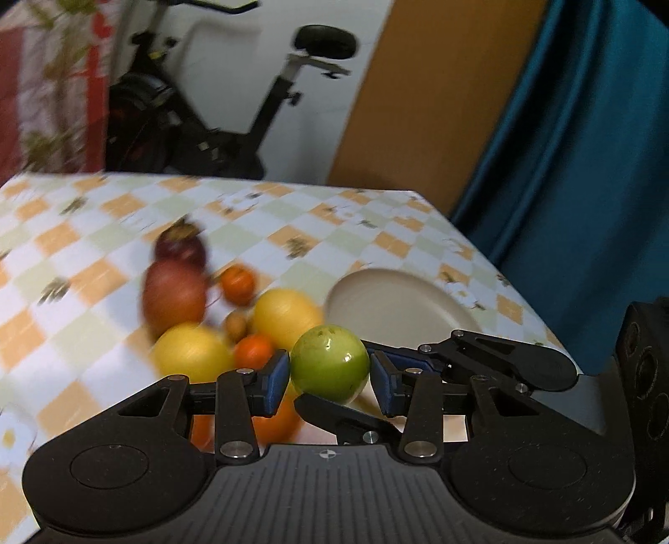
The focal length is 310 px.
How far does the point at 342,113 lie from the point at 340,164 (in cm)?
60.0

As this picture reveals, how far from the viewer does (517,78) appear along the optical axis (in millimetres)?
475

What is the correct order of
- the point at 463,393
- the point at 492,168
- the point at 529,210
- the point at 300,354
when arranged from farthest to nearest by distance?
the point at 492,168
the point at 529,210
the point at 300,354
the point at 463,393

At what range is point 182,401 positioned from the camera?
0.262 feet

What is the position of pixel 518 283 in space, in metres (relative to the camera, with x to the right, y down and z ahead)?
(0.373, 0.001, 0.530)

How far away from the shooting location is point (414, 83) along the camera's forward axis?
0.533m

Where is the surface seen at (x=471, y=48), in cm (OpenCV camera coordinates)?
(29.5, -47.9, 45.6)

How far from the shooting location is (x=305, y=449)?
0.206ft

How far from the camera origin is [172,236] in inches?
10.17

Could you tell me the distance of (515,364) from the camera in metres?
0.152

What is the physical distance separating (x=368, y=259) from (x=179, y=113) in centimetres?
92.6

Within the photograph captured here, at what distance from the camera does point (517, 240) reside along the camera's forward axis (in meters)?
0.556

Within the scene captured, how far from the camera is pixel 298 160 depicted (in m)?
1.248

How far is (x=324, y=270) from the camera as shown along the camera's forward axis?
1.225ft

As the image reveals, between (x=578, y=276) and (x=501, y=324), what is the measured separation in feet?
0.662

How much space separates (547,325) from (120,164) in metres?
1.445

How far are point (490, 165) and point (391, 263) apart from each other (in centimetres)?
41.1

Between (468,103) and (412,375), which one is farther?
(468,103)

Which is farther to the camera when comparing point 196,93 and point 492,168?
point 196,93

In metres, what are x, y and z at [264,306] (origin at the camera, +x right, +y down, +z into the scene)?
(-0.050, 0.018, 0.242)

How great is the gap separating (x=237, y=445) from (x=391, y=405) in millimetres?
57

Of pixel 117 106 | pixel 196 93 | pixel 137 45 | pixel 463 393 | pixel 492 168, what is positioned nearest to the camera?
pixel 463 393
